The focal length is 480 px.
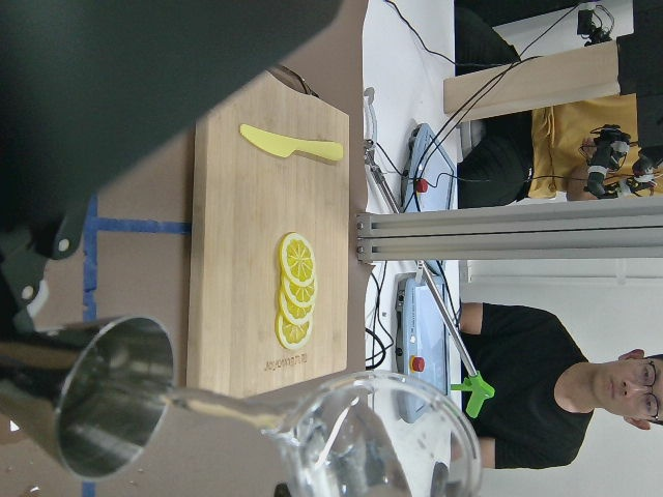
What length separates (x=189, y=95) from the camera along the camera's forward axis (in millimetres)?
63

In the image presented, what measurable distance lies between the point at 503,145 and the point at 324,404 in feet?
4.98

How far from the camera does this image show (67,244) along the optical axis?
0.553 feet

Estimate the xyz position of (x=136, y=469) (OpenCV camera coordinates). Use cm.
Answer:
(-15.5, 17.6, 37.8)

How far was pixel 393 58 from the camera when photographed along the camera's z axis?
100.9 cm

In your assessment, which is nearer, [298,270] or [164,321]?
[164,321]

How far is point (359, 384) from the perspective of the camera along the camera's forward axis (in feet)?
0.46

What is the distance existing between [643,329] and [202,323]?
2.27 m

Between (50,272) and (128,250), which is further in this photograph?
(128,250)

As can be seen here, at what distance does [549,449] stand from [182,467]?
123.5 cm

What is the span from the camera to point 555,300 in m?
2.30

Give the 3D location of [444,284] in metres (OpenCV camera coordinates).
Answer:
(0.266, 0.089, 1.135)

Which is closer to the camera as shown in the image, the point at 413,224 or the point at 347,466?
the point at 347,466

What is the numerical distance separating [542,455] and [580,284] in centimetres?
113.7

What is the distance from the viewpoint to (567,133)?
4.855ft

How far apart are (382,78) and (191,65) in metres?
0.97

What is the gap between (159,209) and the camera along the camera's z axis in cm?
40.2

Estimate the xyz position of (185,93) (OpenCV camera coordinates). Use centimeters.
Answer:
(-1.9, -2.0, 6.3)

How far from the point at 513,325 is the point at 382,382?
4.512 feet

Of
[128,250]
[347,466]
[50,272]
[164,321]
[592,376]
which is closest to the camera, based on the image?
[347,466]

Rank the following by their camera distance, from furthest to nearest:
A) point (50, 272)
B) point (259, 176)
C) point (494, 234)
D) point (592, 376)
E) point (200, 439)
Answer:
point (592, 376)
point (494, 234)
point (259, 176)
point (200, 439)
point (50, 272)

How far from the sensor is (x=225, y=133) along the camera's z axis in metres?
0.44

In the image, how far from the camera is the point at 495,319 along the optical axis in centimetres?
142.6
